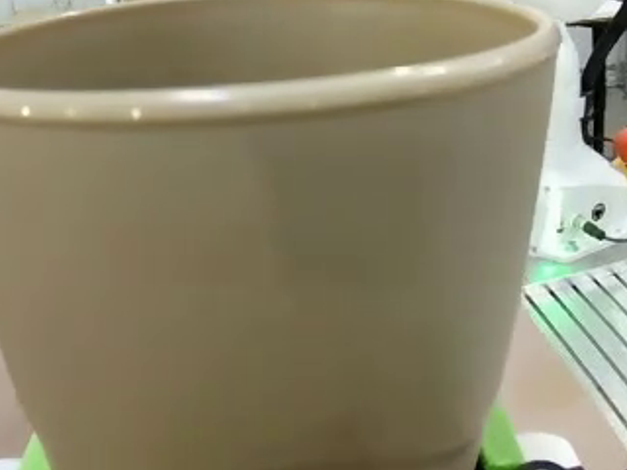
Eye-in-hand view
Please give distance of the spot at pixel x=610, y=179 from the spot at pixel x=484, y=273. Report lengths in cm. Around 86.3cm
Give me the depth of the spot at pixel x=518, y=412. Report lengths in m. Around 0.433m
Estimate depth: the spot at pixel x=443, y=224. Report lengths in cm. Around 6.6cm
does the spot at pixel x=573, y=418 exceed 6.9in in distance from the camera Yes
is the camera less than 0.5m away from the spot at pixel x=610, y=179 No
